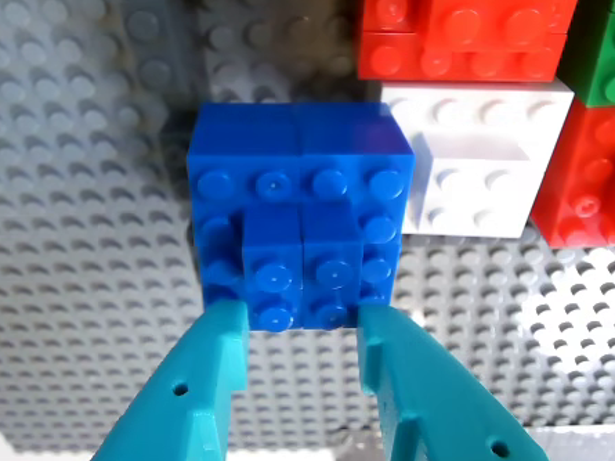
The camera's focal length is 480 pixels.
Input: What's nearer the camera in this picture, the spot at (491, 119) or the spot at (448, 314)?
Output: the spot at (491, 119)
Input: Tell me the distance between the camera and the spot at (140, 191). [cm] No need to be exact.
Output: about 11 centimeters
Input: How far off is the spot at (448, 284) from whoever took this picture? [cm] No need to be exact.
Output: about 13 centimeters
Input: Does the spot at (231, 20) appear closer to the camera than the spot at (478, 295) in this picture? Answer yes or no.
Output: yes
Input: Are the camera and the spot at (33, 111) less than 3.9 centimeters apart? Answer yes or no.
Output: no
